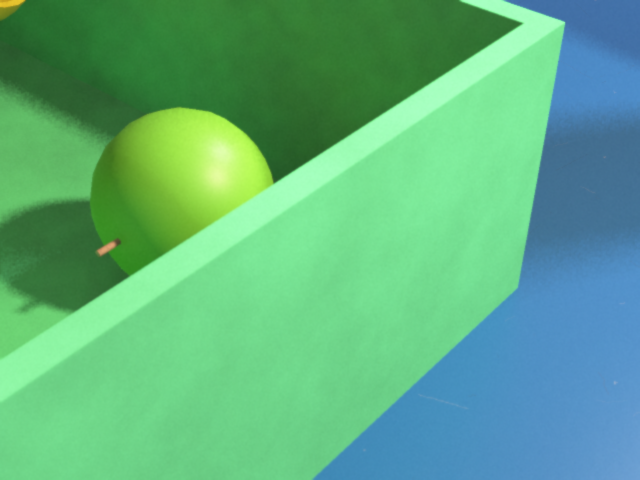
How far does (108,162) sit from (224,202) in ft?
0.15

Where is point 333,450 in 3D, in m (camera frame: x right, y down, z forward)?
(0.005, 0.072, 0.361)

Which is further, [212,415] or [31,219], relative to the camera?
[31,219]

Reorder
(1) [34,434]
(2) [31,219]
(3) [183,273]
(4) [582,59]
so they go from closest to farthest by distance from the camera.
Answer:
1. (1) [34,434]
2. (3) [183,273]
3. (2) [31,219]
4. (4) [582,59]

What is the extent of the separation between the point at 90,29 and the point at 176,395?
31.0cm

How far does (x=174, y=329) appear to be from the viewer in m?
0.26

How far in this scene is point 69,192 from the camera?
48.0cm

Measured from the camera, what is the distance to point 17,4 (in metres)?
0.45

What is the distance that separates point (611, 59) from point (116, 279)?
321 mm

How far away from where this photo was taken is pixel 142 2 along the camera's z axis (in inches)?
19.49

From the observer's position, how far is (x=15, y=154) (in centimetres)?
50.3

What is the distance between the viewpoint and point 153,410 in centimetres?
26.5

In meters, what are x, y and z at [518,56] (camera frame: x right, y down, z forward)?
(0.065, -0.060, 0.347)

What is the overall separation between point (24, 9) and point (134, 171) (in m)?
0.22

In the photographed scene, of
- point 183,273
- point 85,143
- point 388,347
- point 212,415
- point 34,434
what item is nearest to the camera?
point 34,434

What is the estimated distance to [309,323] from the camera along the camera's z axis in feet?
1.02

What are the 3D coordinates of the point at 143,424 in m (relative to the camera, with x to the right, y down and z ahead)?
(-0.044, 0.046, 0.264)

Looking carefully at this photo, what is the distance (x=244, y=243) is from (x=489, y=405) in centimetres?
15.6

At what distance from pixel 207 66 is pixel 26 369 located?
281 mm

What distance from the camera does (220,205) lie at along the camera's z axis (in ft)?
1.26

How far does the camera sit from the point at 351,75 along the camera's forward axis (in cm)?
42.9

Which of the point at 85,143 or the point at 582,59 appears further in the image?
the point at 582,59
